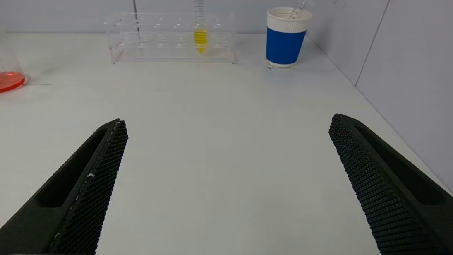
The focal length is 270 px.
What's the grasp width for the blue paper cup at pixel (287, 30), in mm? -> 62 mm
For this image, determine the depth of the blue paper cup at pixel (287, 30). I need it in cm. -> 45.3 cm
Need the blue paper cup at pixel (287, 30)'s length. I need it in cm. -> 10.8 cm
